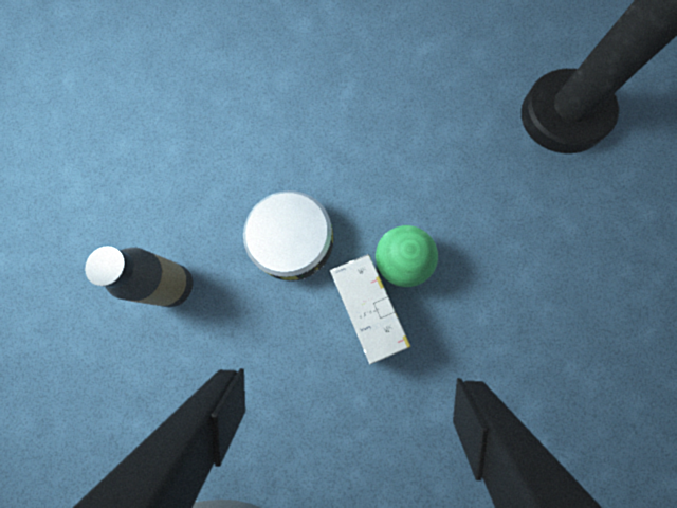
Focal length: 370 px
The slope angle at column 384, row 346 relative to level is 0°.
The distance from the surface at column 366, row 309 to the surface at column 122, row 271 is 19 cm.
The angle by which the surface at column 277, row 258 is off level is 0°.
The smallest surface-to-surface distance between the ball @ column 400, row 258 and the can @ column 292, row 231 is 4 cm.
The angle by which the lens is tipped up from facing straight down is 13°.
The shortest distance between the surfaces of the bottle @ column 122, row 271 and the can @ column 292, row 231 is 7 cm.
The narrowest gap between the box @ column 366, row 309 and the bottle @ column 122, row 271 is 14 cm.
